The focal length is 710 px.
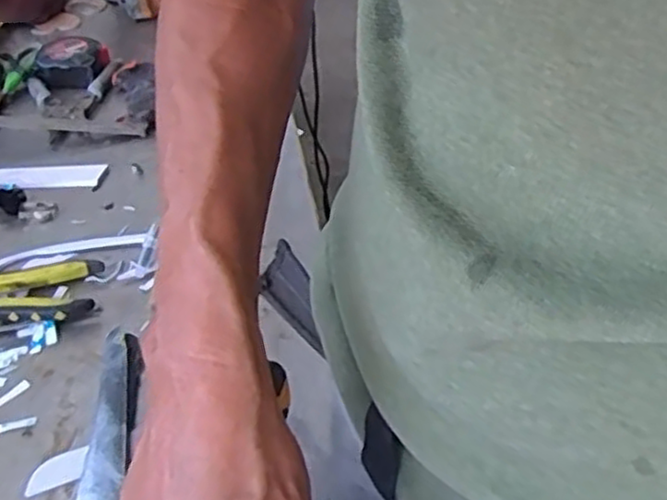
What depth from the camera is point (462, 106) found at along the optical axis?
0.773ft

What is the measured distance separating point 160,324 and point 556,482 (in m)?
0.157

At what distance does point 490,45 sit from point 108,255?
17.40 inches

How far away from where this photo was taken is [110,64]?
854 millimetres

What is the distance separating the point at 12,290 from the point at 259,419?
1.131 ft

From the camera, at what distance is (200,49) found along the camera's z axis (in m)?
0.318

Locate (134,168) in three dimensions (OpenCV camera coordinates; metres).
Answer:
(-0.196, -0.081, 0.683)

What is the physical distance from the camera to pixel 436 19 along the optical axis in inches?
8.68

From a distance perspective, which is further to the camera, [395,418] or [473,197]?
[395,418]

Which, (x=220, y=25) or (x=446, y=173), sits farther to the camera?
(x=220, y=25)

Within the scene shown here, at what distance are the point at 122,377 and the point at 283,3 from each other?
0.257 m

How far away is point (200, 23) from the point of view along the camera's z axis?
0.321 metres

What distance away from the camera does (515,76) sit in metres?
0.201

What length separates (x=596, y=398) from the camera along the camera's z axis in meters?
0.225

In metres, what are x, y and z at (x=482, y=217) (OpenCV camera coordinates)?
(0.048, -0.012, 0.235)

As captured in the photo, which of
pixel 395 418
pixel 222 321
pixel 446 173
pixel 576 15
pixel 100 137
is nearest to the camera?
pixel 576 15

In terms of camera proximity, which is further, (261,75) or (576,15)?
(261,75)

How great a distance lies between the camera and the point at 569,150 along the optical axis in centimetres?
20.4

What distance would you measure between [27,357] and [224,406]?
28.3 centimetres

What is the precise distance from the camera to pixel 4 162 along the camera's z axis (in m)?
0.706

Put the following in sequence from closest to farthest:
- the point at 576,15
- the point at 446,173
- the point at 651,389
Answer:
the point at 576,15
the point at 651,389
the point at 446,173

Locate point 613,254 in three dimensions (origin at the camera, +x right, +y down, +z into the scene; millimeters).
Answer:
(80, 0, 210)

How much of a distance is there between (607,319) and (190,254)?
16.3 centimetres
